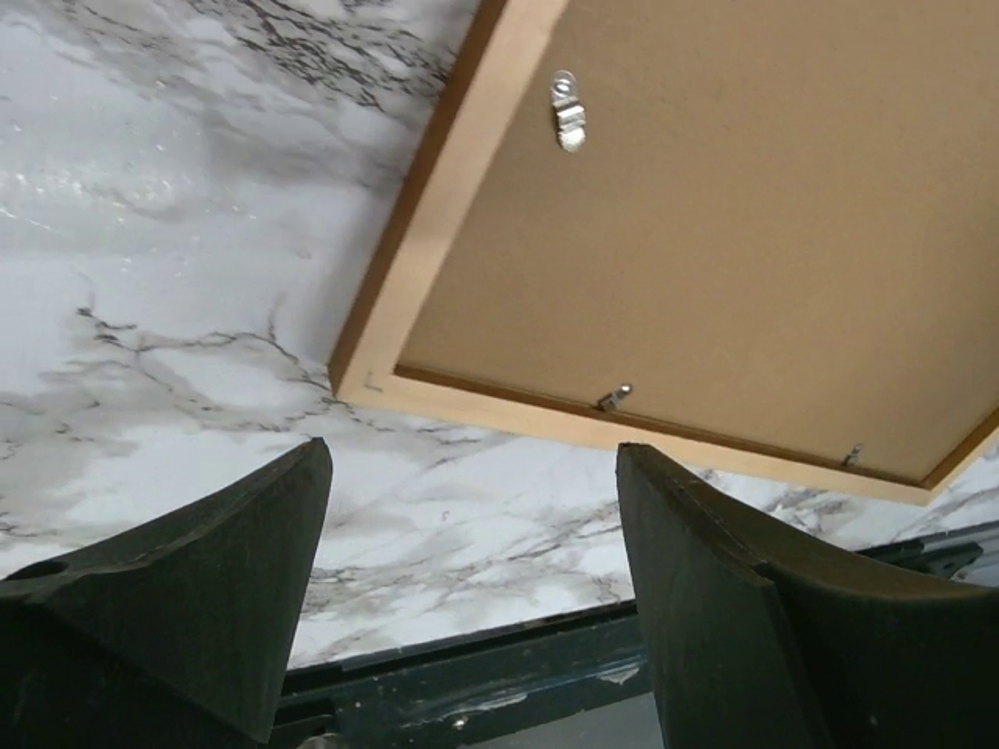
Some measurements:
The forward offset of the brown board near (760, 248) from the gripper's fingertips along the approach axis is 0.120 metres.
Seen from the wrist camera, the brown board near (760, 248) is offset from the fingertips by 0.111 metres to the right.
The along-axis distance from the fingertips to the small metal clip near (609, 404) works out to 0.085 metres.
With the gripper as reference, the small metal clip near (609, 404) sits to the right.
